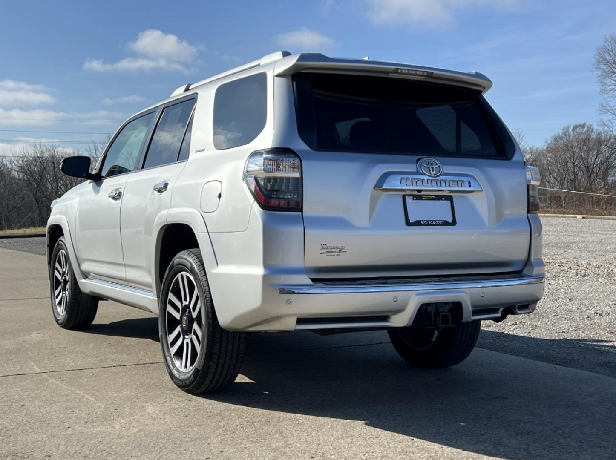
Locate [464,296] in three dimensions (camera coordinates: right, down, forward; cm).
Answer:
(87, 37, 379)

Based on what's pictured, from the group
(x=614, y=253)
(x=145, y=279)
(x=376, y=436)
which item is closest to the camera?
(x=376, y=436)

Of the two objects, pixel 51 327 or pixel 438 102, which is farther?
pixel 51 327

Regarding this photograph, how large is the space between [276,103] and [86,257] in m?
3.05

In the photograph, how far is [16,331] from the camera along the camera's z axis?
21.3 ft

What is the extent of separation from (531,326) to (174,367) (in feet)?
12.8

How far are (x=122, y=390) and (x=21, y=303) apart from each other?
4647mm

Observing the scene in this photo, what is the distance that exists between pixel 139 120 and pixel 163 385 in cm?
244

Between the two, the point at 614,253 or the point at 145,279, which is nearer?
the point at 145,279

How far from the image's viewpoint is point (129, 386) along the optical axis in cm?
449

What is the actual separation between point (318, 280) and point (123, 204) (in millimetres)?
2287

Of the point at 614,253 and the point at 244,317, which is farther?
the point at 614,253

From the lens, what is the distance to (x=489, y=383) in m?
4.68

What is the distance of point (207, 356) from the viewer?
393 centimetres

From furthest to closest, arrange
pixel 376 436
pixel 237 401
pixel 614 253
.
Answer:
pixel 614 253
pixel 237 401
pixel 376 436

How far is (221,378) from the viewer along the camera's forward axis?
403 cm

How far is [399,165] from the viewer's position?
3814 millimetres

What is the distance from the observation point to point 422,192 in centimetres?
385

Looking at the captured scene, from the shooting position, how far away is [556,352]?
5.65 metres

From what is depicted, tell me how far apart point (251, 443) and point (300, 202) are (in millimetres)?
1243

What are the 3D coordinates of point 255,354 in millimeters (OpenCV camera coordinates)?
(-424, 1012, 5539)

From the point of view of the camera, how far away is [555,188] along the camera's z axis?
1796 inches

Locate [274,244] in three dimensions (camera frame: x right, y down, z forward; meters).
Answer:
(-0.17, 0.08, 3.49)
